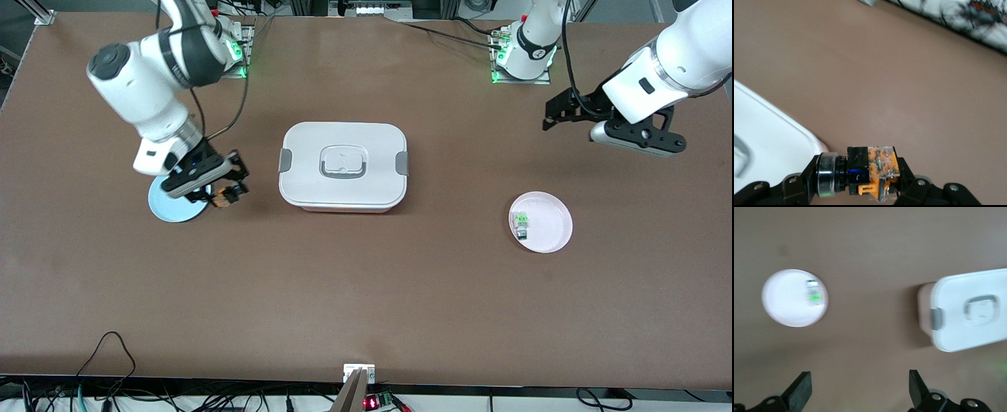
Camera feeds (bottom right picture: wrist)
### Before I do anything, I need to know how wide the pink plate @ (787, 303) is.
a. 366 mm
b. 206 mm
b.

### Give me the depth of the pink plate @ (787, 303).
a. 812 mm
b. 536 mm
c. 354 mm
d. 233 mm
b.

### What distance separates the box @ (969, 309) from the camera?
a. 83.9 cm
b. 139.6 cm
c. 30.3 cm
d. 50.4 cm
d.

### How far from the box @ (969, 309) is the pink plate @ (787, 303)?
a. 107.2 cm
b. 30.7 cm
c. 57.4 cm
c.

